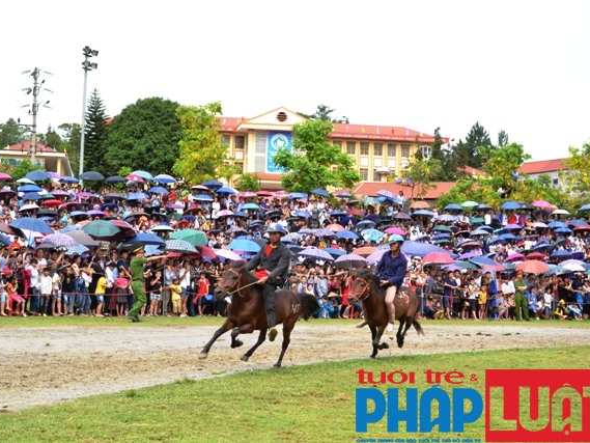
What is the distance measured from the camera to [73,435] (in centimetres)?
998

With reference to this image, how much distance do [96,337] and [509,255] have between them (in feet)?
79.7

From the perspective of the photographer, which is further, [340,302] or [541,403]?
[340,302]

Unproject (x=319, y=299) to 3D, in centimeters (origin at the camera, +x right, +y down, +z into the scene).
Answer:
(90, 280, 3292)

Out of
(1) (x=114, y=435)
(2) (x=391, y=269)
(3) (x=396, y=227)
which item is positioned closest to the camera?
(1) (x=114, y=435)

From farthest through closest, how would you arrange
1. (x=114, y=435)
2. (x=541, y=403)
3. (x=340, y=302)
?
(x=340, y=302) > (x=541, y=403) > (x=114, y=435)

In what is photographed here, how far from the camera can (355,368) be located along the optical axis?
1673 cm

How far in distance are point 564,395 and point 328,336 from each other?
1113cm

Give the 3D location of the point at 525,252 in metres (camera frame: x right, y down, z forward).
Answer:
(10.83, 1.46, 43.11)

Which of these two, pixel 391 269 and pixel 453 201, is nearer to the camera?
pixel 391 269

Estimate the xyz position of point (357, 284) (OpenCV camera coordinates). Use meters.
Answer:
(1.24, 1.26, 18.19)

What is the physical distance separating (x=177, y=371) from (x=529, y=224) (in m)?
38.4

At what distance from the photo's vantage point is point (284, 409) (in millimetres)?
12187

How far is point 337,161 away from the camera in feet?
227

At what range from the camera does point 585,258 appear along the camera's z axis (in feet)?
142

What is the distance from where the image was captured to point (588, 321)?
38.6m

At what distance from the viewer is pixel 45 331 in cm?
2270

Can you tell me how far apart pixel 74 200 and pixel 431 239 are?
16.9 metres

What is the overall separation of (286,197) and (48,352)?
1390 inches

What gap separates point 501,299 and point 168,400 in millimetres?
27046

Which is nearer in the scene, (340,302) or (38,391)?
(38,391)

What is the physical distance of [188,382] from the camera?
1424 cm

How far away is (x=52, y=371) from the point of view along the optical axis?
1532cm
